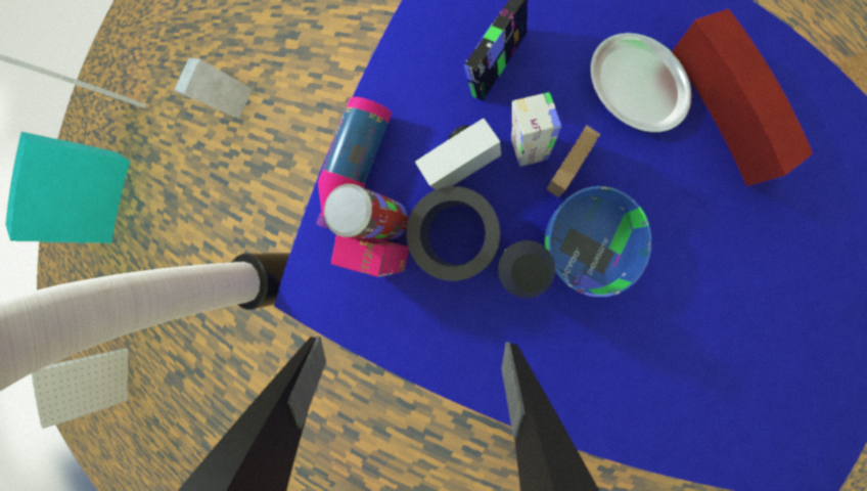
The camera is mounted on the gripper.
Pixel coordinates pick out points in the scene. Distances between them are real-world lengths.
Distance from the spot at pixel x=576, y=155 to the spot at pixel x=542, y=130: 8.2 cm
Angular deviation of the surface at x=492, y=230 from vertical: 90°
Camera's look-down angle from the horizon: 78°
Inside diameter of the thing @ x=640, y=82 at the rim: 14.7 cm
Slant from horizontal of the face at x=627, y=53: 0°
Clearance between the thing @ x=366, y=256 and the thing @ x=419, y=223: 1.1 cm
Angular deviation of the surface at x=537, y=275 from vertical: 90°
